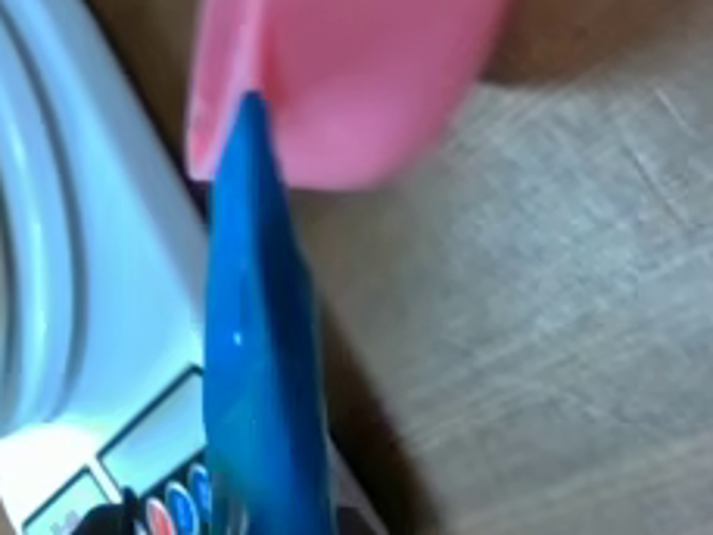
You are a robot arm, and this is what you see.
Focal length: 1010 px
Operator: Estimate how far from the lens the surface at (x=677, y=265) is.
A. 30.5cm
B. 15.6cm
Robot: B.
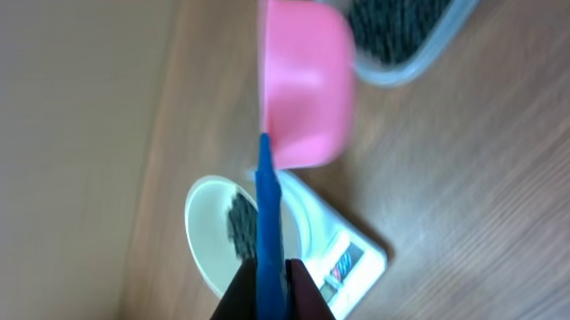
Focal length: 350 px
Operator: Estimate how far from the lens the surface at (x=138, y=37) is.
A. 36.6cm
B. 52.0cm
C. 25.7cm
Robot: B.
